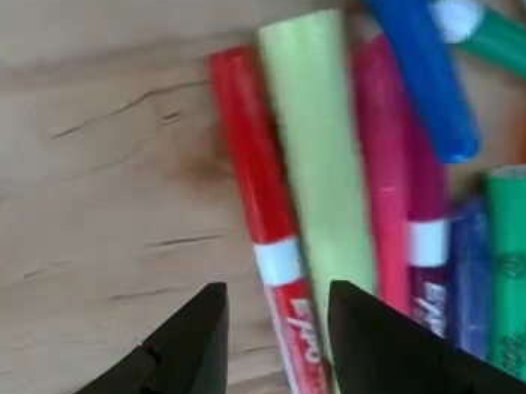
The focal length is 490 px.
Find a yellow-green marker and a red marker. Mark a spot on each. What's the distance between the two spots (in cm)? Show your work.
Yellow-green marker: pixel (318, 143), depth ≈ 11.4 cm
Red marker: pixel (263, 232), depth ≈ 12.0 cm
Gap in the image plane ≈ 2.5 cm
Depth gap = 12.0 - 11.4 = 0.6 cm
Total distance = √(gap in the image plane² + depth gap²) = √(2.5² + 0.6²) = 2.6 cm
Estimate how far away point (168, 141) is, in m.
0.119
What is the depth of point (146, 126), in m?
0.117
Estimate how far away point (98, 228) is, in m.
0.120
